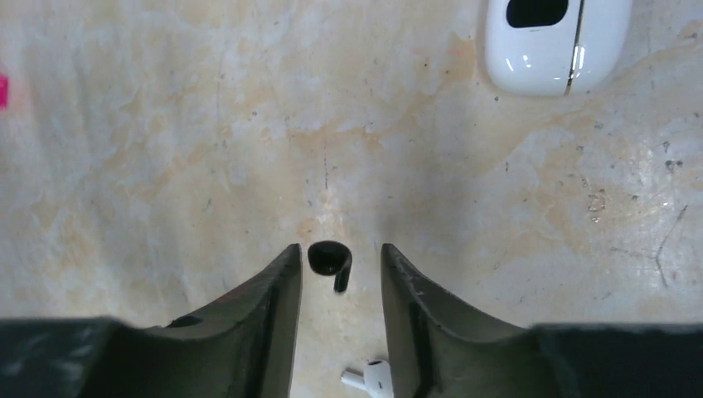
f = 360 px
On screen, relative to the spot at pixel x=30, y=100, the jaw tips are lower.
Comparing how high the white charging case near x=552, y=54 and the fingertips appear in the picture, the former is higher.
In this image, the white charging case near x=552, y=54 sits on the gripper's right.
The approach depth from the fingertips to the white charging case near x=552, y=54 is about 3.5 cm.
